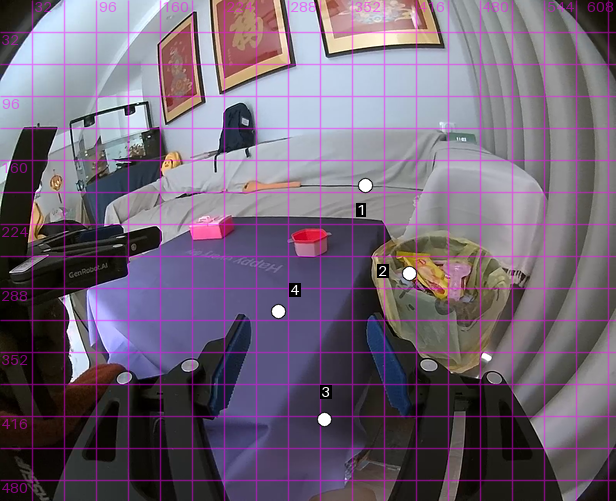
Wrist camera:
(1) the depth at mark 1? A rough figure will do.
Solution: 110 cm, roughly.
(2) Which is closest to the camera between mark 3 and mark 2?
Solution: It's mark 3.
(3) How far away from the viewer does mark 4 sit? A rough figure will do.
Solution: Estimated at 31 cm.
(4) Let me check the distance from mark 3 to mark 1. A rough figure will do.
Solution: About 106 cm.
